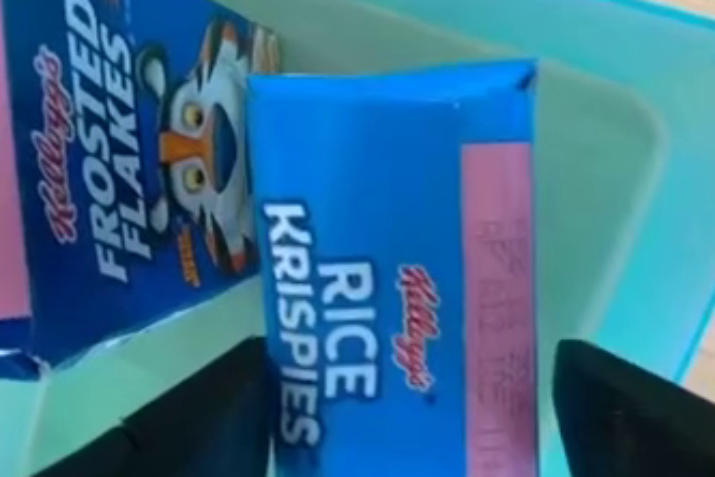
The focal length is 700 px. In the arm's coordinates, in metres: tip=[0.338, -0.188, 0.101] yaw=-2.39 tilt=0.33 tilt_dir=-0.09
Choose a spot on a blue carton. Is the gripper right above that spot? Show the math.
Blue carton: at (31, 74)
Spot straight below the gripper: (422, 369)
Gap right in the picture ≈ -0.062 m
Gap up in the picture ≈ 0.045 m
Picture right, in the arm's axes = (cos(yaw), sin(yaw)) = (cos(-2.39), sin(-2.39)) = (-0.731, -0.683)
Picture up, in the arm's axes = (-sin(yaw), cos(yaw)) = (0.683, -0.731)
Move = gap right × picture right + gap up × picture up = -0.062 × (-0.731, -0.683) + 0.045 × (0.683, -0.731) = (0.076, 0.009) m
Goal = tip + move = (0.338, -0.188) + (0.076, 0.009) = (0.414, -0.179) m
Distance to move = √(0.076² + 0.009²) = 0.077 m
Lined up (within 0.02 m)? 0.077 ≥ 0.02, so no
